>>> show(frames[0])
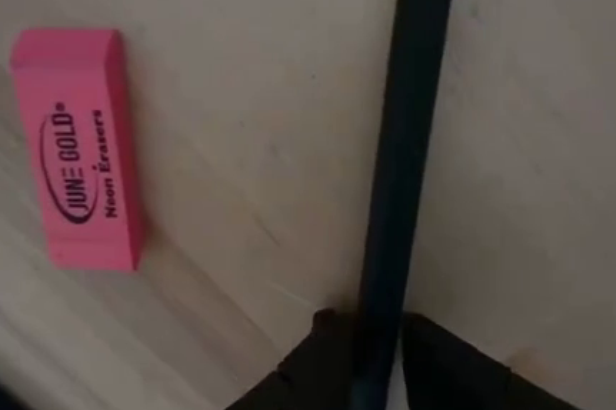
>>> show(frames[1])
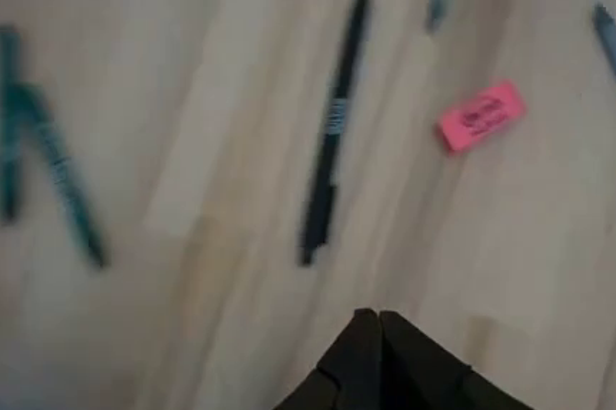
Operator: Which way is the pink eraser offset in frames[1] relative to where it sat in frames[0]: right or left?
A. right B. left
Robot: A
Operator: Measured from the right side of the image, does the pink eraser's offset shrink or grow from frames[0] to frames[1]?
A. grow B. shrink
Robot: B
